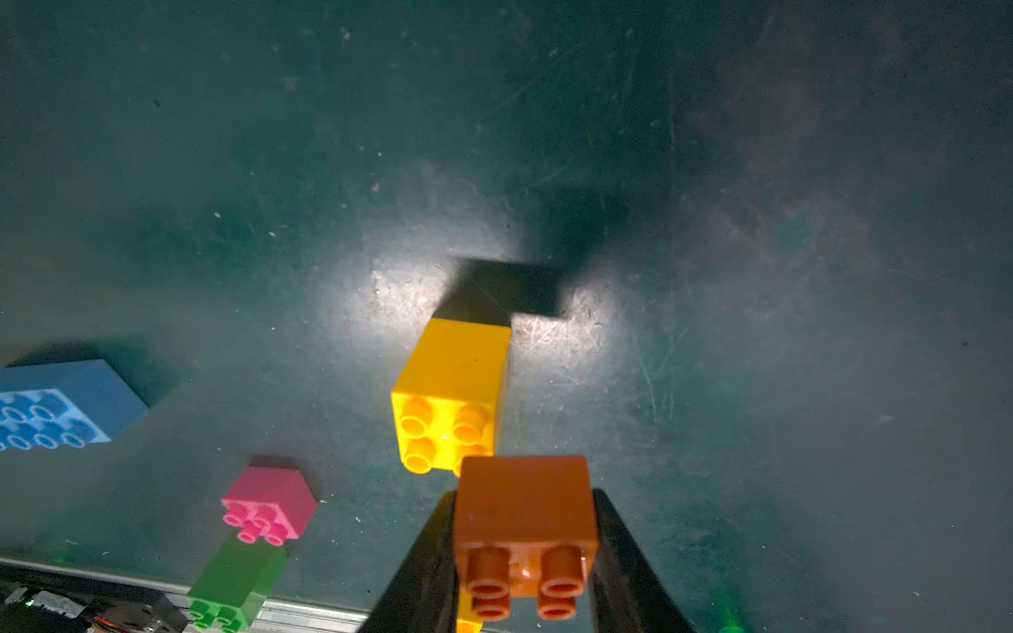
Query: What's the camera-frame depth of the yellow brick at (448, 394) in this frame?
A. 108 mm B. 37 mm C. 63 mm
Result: A. 108 mm
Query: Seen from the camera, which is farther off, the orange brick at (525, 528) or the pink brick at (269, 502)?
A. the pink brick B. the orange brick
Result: A. the pink brick
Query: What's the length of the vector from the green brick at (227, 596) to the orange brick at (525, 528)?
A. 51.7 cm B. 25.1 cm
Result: B. 25.1 cm
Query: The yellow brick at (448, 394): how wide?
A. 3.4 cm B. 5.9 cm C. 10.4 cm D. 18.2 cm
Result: A. 3.4 cm
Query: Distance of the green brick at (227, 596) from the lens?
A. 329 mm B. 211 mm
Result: B. 211 mm
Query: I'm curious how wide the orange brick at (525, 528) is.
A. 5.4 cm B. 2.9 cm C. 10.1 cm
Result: B. 2.9 cm
